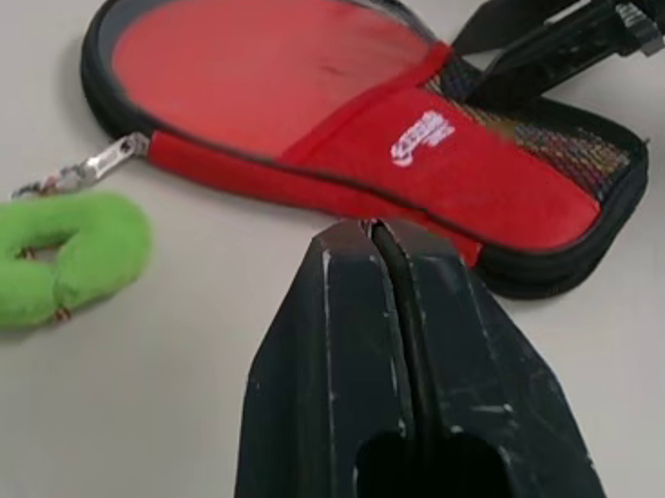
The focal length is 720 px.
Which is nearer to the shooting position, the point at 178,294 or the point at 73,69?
the point at 178,294

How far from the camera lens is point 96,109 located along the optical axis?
0.969 feet

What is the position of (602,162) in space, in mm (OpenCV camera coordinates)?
(111, -36, 294)

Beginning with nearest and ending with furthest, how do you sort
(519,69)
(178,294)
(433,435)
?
1. (433,435)
2. (178,294)
3. (519,69)

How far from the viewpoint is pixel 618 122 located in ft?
1.09

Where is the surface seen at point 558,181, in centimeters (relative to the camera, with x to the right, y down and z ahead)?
(8.8, -2.6, 28.1)

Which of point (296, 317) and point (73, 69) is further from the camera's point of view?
point (73, 69)

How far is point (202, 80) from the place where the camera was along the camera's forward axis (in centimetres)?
31.8

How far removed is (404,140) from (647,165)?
0.10m

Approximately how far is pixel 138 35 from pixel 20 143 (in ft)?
0.29

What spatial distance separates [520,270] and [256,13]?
8.02 inches

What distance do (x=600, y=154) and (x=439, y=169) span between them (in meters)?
0.07

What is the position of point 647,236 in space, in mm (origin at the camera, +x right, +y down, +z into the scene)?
(121, -5, 277)

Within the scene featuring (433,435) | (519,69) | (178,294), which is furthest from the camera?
(519,69)

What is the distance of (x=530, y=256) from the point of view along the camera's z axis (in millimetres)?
251

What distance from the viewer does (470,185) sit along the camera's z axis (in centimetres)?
27.6

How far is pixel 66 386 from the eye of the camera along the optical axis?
20.4 cm

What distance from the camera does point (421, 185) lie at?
0.27 meters

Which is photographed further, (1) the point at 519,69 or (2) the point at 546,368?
(1) the point at 519,69

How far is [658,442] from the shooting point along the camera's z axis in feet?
0.70

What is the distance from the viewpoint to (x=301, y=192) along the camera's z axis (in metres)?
0.27

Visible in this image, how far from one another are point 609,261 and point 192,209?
0.15 m

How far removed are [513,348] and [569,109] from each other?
274 mm
